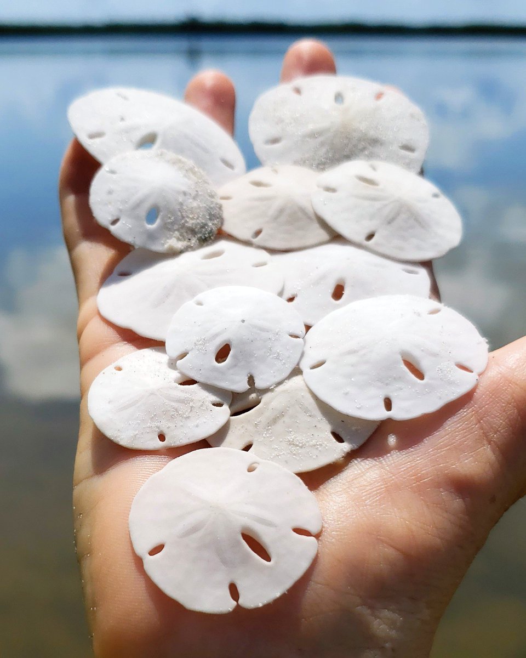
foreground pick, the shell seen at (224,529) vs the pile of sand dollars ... The shell
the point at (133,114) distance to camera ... 28.8 cm
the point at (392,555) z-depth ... 20.2 cm
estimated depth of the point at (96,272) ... 26.8 cm
